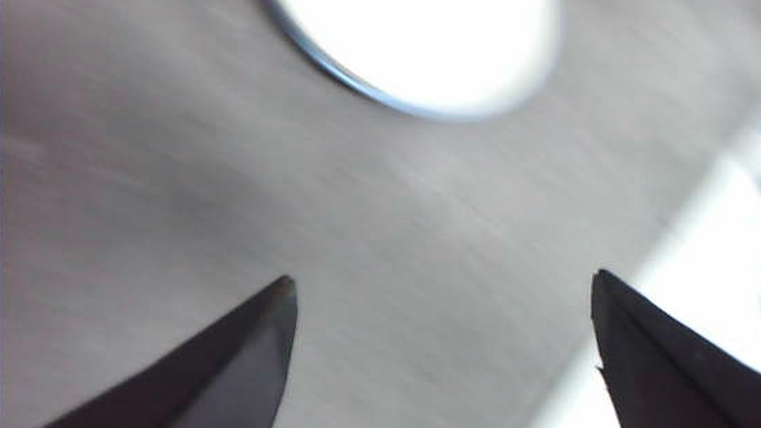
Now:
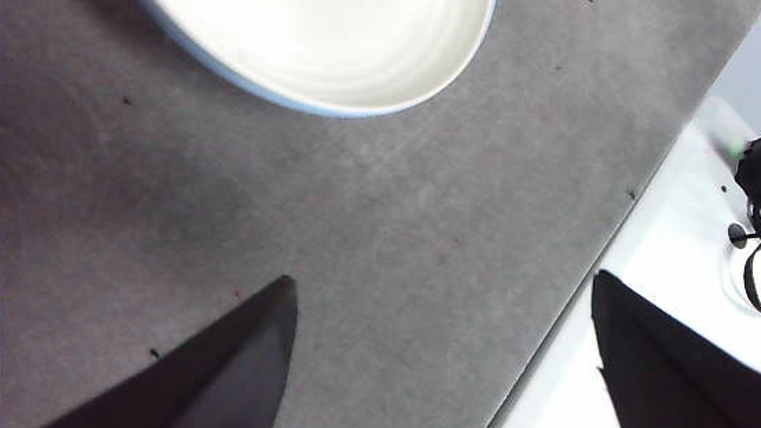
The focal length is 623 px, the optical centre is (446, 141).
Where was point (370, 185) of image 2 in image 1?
[408, 203]
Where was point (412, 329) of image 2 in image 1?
[440, 346]
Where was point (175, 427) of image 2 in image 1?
on the gripper
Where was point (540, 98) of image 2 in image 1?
[578, 126]
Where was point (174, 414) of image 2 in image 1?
on the gripper
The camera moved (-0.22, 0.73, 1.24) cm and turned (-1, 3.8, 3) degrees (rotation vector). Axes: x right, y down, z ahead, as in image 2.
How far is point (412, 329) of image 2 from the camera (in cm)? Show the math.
Match in image 1: (440, 346)
Lens distortion: small
With the camera's turn undone = (440, 346) rotated by (1, -3.8, -3) degrees = (409, 336)
Shift in y = 336 − 329 = 7 px, too small to triangulate
Depth by eye ≈ 34.3 cm
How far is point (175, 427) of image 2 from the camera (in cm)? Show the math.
Match in image 1: it moves with the camera, so can't triangulate
Depth by eye ≈ 7.7 cm
